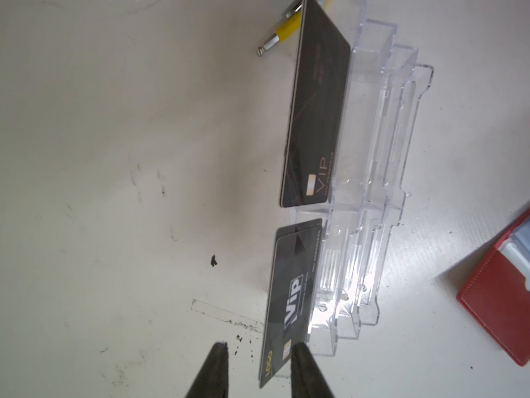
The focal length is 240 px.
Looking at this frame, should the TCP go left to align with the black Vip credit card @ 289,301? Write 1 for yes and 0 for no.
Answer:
0
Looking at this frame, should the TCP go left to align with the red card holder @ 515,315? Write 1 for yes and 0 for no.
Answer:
0
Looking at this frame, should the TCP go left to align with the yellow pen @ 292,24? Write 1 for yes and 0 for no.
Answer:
0
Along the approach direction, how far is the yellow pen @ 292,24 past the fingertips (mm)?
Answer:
Close to 179 mm.
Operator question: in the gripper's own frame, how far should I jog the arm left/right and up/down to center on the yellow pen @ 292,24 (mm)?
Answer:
It's 25 mm right and 129 mm up.
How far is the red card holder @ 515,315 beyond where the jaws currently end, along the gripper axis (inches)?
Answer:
Roughly 4.2 in.
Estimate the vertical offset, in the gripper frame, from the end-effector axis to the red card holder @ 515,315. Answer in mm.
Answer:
It's 95 mm down in the gripper's frame.
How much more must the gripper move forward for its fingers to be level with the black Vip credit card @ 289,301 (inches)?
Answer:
Approximately 1.7 in.
